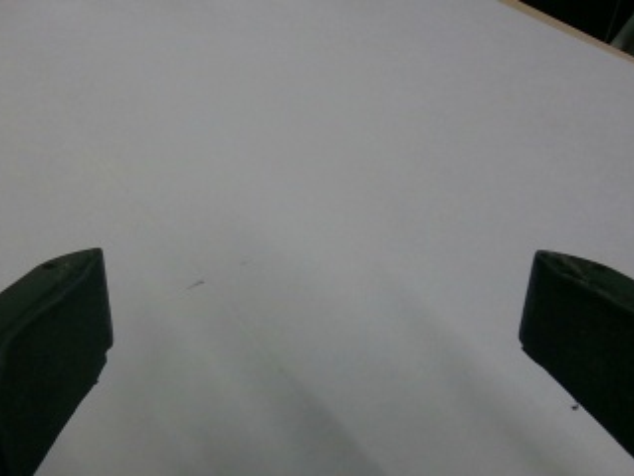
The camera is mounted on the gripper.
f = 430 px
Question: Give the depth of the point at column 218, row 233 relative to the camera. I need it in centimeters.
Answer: 16.2cm

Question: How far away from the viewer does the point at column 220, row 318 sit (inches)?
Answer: 5.5in

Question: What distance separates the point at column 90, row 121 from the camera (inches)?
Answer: 7.3in

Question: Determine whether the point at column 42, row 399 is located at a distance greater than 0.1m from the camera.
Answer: no

